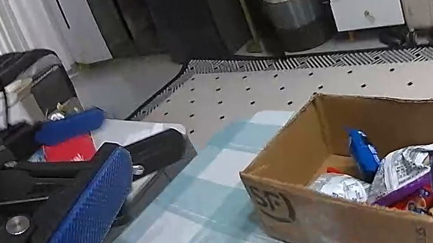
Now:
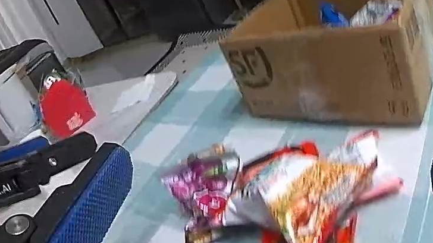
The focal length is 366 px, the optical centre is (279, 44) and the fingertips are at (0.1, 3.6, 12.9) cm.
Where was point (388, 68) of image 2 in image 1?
out of view
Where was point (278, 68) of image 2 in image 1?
[301, 215]
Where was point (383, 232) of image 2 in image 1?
out of view
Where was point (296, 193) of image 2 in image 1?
out of view
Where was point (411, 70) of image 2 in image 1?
out of view
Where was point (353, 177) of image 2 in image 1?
out of view
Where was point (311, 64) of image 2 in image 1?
[337, 223]
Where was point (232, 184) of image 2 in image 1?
out of view
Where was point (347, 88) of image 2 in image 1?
out of view
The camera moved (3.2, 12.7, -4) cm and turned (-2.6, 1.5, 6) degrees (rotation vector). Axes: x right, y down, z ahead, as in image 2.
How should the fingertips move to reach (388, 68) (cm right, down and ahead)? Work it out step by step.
Match in image 1: out of view, so can't triangulate
Depth ≈ 31.2 cm
Right of the camera ≈ 9.6 cm
Down from the camera ≈ 2.1 cm
From the fingertips = (right, down, depth) - fingertips = (9.6, 2.1, 31.2) - (0.1, 3.6, 12.9) = (9.5, -1.5, 18.3) cm
Between the fingers? no
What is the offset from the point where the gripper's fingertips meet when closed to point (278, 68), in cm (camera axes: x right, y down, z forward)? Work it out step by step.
Match in image 1: (301, 215)
Lens distortion: too large to triangulate
Depth ≈ 38.3 cm
Right of the camera = (x - centre x) · depth / focal length = (278 - 279) · 38.3 / 366 = -0.1 cm
Down from the camera = (y - centre y) · depth / focal length = (68 - 44) · 38.3 / 366 = 2.5 cm
From the fingertips = (right, down, depth) - fingertips = (-0.1, 2.5, 38.3) - (0.1, 3.6, 12.9) = (-0.2, -1.1, 25.4) cm
Between the fingers? no
